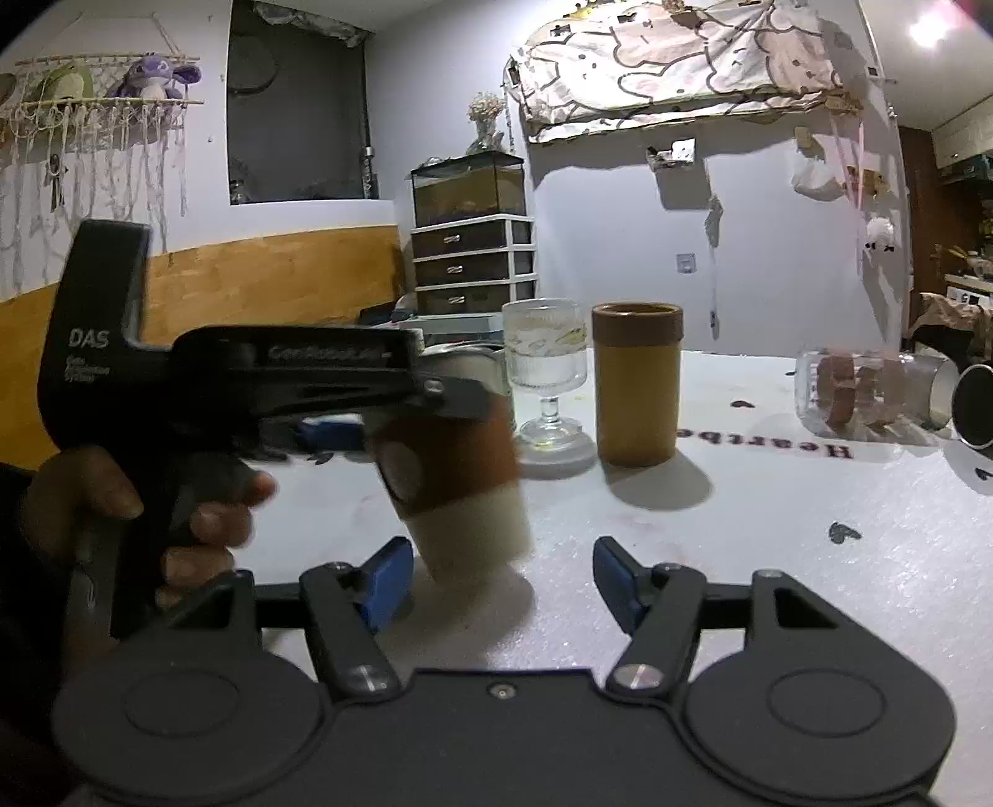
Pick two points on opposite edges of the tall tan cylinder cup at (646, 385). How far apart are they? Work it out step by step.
Actual size ≈ 6.5 cm
Edges: (596, 385), (679, 385)
Apparent size = 679 - 596 = 83 px
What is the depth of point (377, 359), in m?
0.14
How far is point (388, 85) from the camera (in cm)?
137.6
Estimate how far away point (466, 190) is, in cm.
123.6
